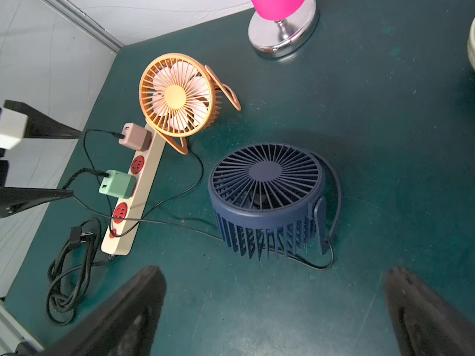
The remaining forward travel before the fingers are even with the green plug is 11 in.
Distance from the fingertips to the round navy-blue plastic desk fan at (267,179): 6 in.
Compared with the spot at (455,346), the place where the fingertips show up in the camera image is higher.
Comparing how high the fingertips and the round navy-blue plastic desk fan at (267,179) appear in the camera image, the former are lower.
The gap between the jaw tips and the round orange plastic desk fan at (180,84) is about 15 in.
